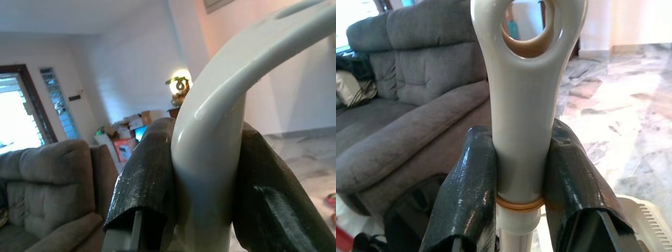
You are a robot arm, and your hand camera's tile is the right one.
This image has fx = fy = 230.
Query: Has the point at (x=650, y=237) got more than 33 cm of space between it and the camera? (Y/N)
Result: Y.
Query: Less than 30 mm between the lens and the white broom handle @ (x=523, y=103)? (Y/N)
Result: N.
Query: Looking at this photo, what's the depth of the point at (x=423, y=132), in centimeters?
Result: 79.8
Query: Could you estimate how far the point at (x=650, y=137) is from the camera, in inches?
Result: 49.3
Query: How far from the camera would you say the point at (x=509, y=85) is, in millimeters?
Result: 63
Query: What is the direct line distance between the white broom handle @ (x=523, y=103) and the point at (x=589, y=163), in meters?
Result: 0.033
